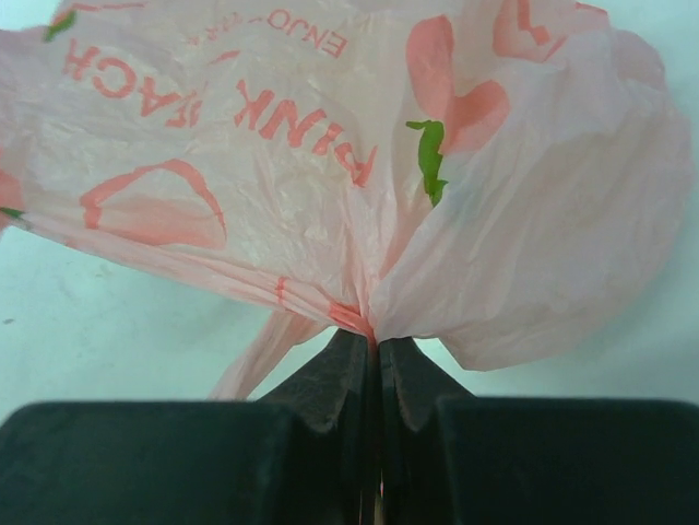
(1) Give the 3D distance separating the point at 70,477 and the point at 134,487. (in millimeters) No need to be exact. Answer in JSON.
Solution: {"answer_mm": 4}
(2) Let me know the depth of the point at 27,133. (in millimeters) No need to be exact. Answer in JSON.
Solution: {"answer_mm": 214}
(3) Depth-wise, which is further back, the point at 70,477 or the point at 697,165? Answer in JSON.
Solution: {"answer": "point at 697,165"}
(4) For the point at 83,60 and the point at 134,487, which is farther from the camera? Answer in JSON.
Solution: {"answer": "point at 83,60"}
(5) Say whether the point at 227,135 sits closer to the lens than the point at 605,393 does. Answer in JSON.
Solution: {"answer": true}
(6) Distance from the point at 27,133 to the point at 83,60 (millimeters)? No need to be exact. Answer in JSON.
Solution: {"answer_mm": 40}
